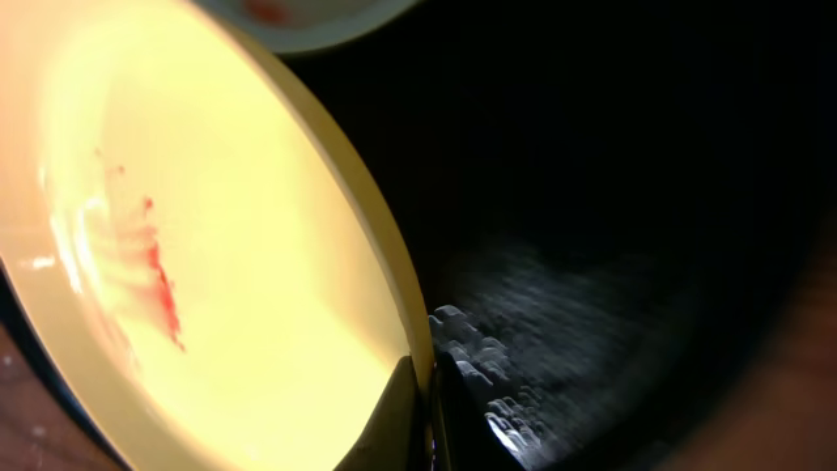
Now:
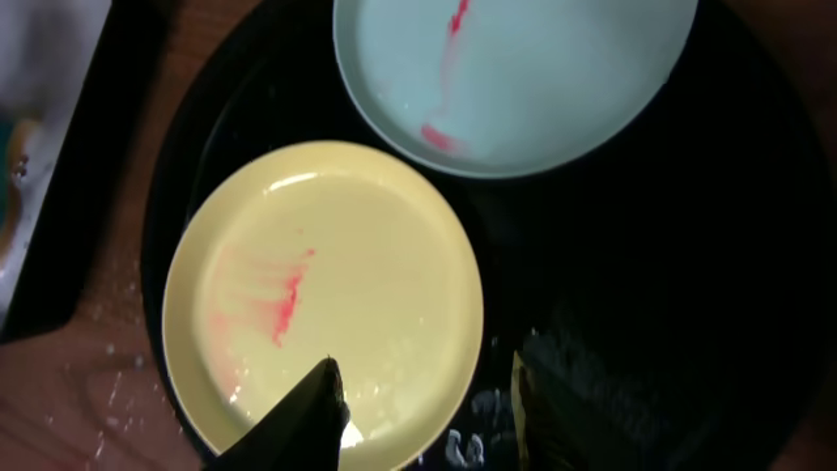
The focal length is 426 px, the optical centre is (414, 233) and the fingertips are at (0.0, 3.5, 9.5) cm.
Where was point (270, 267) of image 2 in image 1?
[121, 236]
